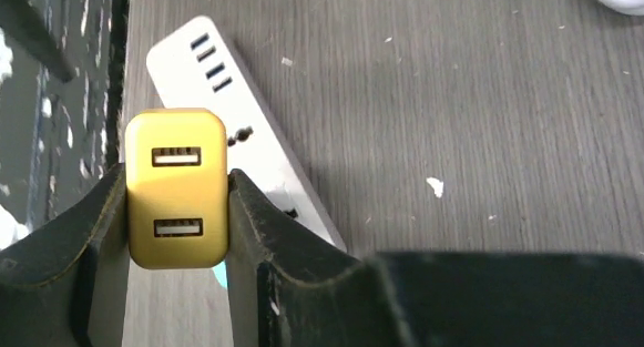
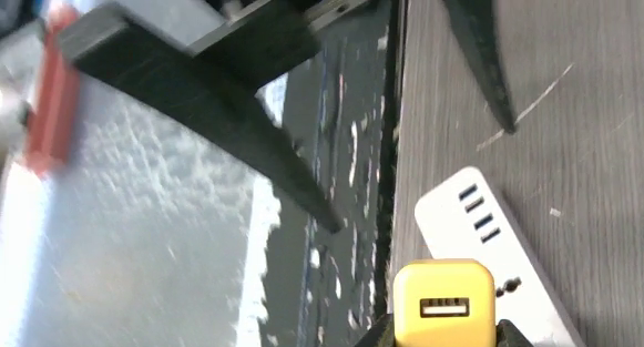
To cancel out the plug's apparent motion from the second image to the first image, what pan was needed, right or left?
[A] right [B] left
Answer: [B] left
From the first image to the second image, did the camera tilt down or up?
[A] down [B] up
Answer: [B] up
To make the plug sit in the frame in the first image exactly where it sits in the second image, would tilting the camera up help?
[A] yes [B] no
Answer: [A] yes
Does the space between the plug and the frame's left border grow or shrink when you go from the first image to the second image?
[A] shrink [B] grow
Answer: [B] grow
